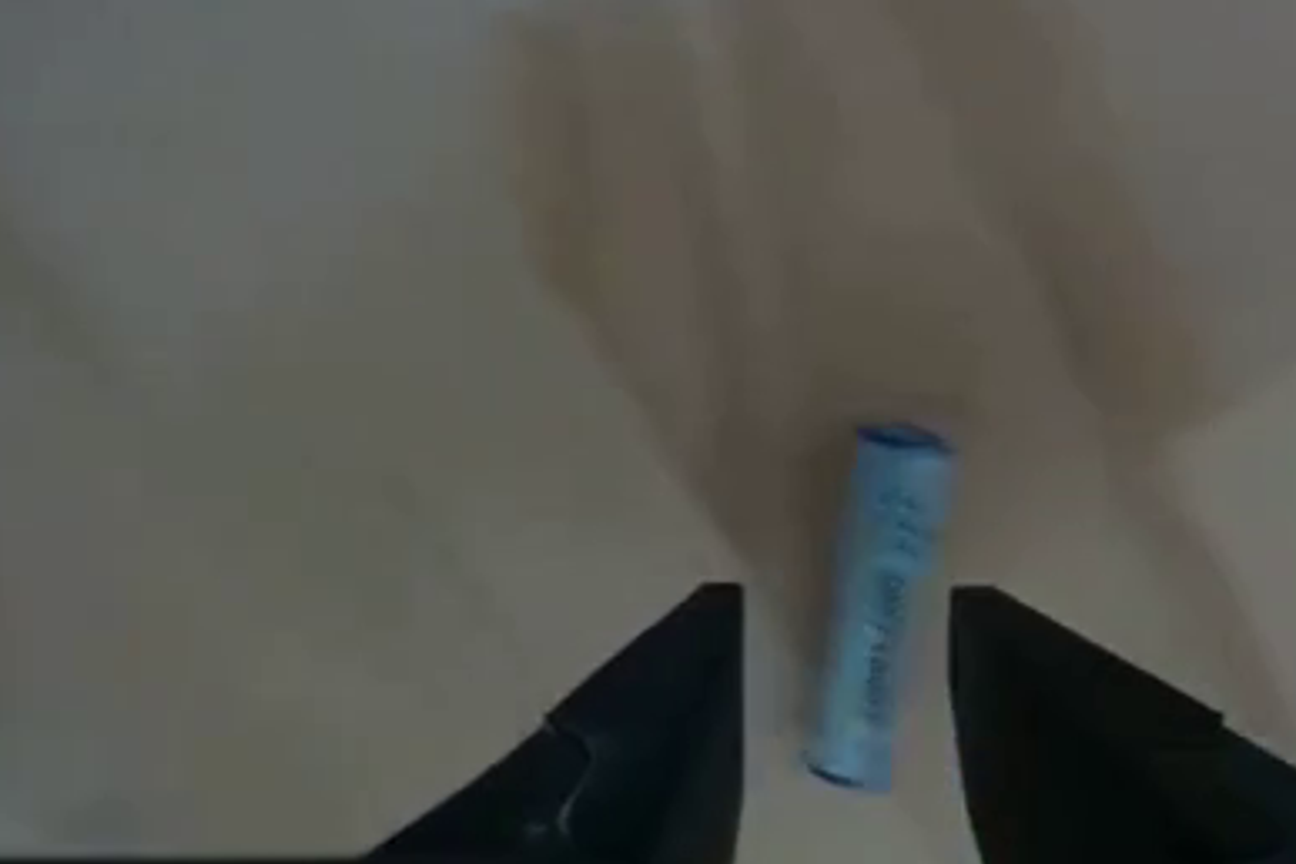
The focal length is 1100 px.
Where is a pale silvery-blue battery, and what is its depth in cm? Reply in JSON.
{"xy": [875, 607], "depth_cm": 12.9}
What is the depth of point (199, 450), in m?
0.124
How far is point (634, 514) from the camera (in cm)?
12.9
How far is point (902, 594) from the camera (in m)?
0.129
